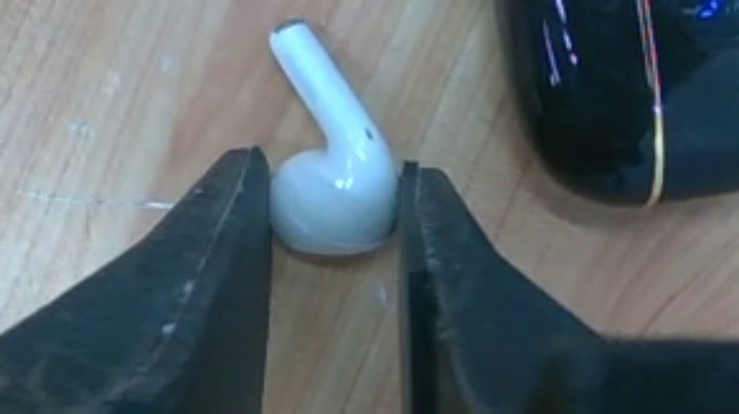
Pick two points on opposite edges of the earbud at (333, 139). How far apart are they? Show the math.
Physical span ≈ 2.6 cm
Opposite edges: (333, 62), (333, 255)
Span in the image = 255 - 62 = 193 px
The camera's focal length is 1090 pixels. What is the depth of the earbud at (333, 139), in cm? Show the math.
Depth = focal length * physical span / span in the image = 1090 * 2.6 / 193 = 14.7 cm
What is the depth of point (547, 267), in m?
0.157
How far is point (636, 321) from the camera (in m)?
0.159
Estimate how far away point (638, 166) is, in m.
0.139
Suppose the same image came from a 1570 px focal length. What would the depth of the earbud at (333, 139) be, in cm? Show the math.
Depth = focal length * physical span / span in the image = 1570 * 2.6 / 193 = 21.2 cm
